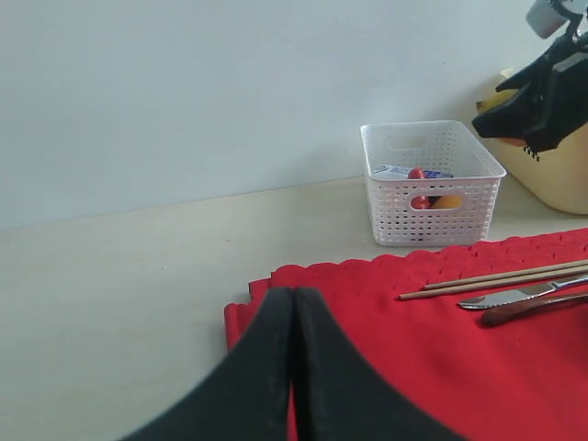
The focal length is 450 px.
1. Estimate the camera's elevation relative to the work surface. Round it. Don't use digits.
Thirty centimetres
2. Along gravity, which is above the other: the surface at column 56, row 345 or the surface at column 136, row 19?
The surface at column 136, row 19
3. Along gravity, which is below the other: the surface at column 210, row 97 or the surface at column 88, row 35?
The surface at column 210, row 97
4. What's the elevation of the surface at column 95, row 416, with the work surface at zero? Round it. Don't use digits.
Zero centimetres
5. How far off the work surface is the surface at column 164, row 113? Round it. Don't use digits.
Fourteen centimetres
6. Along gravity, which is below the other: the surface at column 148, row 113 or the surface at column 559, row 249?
The surface at column 559, row 249
